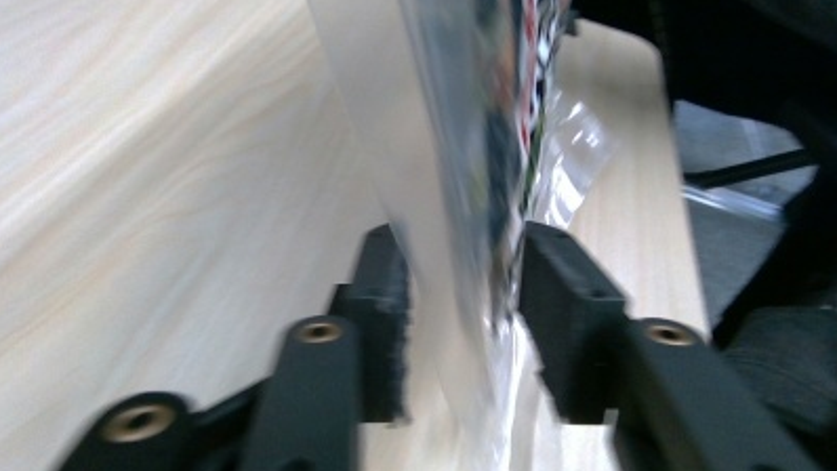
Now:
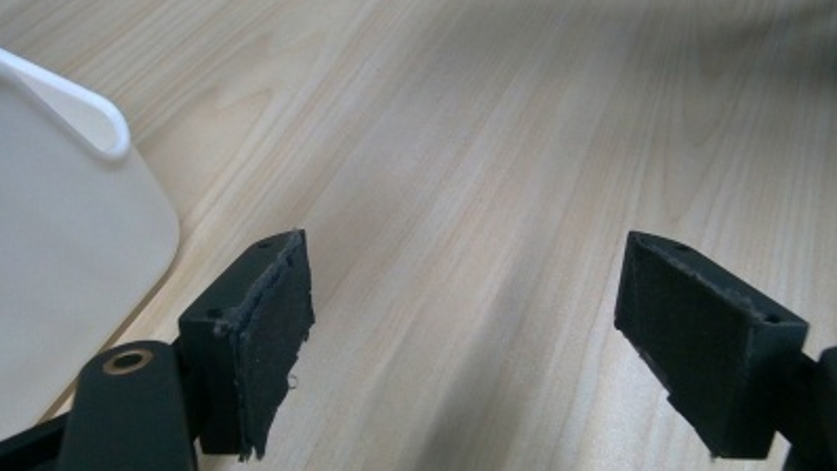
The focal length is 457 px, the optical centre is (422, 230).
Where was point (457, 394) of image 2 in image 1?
out of view
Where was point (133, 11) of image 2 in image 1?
out of view
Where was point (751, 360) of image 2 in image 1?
on the gripper
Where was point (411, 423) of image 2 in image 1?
out of view
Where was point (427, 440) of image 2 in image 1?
out of view
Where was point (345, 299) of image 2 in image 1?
out of view
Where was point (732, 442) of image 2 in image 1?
on the gripper
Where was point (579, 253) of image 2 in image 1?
out of view
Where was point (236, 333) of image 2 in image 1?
on the gripper
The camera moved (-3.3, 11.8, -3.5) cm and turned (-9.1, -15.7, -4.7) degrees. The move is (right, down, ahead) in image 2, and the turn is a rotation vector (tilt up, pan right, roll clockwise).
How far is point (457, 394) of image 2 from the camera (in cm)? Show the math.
In image 1: out of view, so can't triangulate
Depth ≈ 13.5 cm
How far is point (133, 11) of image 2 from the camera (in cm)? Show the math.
In image 1: out of view, so can't triangulate
Depth ≈ 21.7 cm
